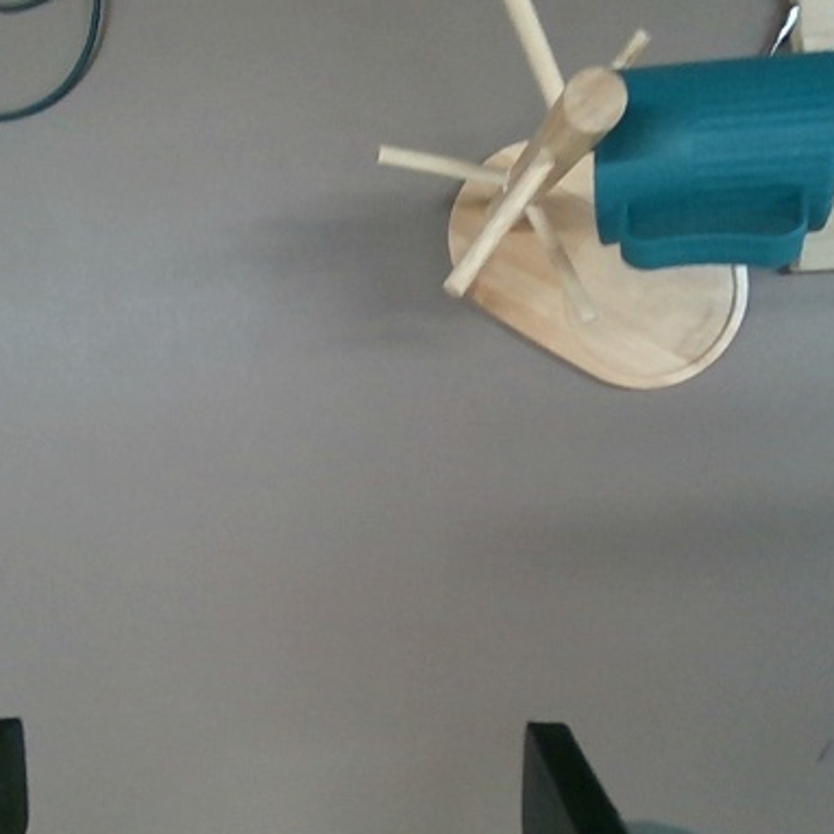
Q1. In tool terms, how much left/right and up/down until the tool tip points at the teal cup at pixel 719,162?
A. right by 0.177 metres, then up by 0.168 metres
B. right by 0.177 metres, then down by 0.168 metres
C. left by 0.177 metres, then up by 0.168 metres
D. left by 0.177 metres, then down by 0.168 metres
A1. A. right by 0.177 metres, then up by 0.168 metres

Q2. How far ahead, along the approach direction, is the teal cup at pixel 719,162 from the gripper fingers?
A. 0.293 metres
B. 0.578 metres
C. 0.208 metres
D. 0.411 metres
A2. C. 0.208 metres

